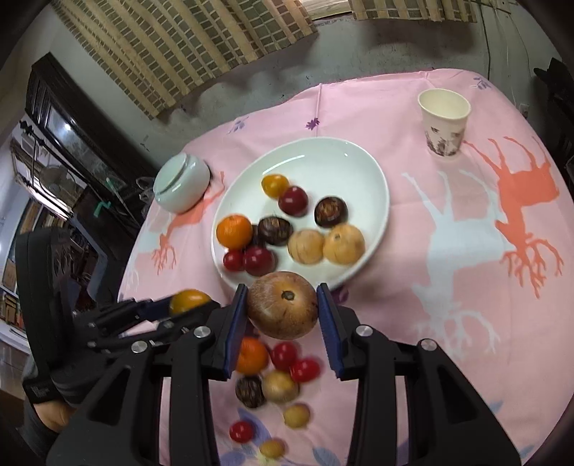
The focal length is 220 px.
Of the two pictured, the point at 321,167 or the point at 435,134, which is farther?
the point at 321,167

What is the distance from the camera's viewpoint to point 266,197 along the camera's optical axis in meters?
0.348

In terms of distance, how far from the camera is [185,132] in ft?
3.564

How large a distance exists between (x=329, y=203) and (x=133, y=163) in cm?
143.5

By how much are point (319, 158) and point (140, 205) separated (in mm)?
1498

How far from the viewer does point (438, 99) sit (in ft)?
0.651

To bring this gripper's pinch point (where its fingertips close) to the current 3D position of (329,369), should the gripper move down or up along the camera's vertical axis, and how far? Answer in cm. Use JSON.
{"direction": "down", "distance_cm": 10.6}

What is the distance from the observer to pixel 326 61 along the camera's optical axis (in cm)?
67.9

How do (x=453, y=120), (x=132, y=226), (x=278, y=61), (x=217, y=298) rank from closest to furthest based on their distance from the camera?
1. (x=453, y=120)
2. (x=217, y=298)
3. (x=278, y=61)
4. (x=132, y=226)

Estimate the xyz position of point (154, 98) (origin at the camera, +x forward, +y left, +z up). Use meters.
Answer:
(0.809, 0.656, 0.683)

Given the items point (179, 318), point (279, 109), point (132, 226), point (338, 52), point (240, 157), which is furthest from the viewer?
point (132, 226)

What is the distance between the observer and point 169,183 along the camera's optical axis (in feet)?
1.275

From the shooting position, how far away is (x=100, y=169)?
1079mm

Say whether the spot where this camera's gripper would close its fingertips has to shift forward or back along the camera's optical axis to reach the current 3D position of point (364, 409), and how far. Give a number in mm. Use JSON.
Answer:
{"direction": "back", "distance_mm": 87}

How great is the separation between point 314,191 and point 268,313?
23.0 cm

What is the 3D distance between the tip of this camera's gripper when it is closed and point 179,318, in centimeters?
8.0

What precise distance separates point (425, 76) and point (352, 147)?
11.83 inches

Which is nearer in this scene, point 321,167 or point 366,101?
point 321,167

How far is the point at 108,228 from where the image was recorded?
148.5 cm

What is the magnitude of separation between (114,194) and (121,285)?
1238 mm

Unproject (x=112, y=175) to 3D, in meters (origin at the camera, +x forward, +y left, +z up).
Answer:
(1.125, 1.168, 0.404)

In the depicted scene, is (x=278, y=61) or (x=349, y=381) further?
(x=278, y=61)

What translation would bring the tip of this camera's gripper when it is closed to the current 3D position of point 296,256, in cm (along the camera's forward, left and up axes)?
(11.4, -1.2, 1.3)

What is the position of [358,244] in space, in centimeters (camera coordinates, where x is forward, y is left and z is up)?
(21.1, -7.3, -1.0)

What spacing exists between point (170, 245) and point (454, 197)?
49.7cm

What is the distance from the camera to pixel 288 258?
0.917 feet

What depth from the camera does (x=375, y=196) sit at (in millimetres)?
247
